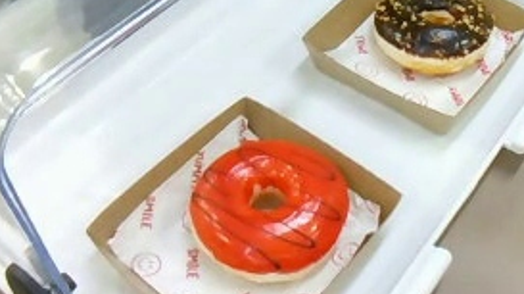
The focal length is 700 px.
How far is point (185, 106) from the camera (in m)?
0.490
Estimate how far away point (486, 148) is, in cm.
47.5
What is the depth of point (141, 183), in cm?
41.7
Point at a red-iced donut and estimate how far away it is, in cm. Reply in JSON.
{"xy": [271, 202], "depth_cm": 41.2}
